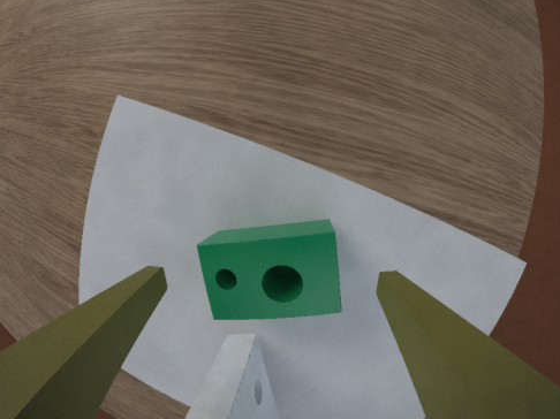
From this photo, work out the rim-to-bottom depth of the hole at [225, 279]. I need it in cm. 2.3 cm
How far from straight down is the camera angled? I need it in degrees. 10°
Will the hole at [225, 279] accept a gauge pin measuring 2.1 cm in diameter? nope
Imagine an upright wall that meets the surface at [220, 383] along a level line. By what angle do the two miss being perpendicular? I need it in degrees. 90°
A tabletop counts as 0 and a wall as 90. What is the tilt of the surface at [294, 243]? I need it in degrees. 1°
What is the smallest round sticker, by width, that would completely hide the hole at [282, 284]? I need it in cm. 2.3 cm
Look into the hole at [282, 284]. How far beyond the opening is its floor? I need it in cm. 3.2 cm
